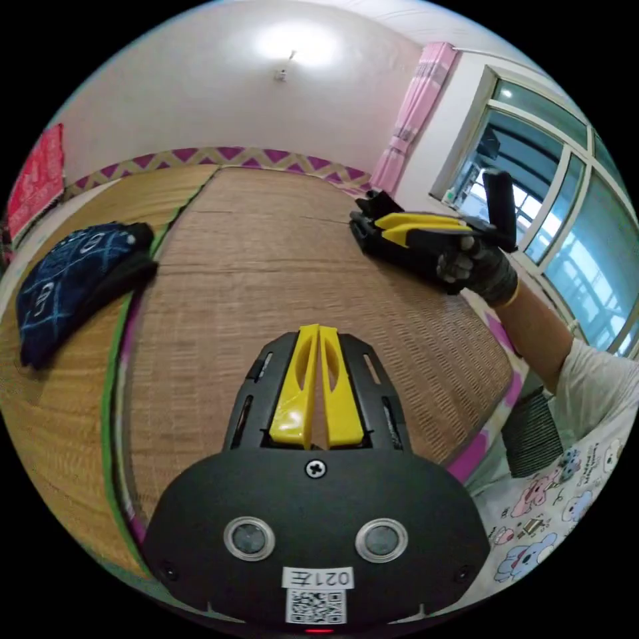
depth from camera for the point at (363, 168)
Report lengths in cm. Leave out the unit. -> 142.5
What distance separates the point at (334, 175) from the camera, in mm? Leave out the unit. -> 1432
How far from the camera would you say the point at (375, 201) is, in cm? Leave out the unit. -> 45.1
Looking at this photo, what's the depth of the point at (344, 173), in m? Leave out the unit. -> 1.435
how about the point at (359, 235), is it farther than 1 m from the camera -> nope
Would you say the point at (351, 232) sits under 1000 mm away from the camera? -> yep
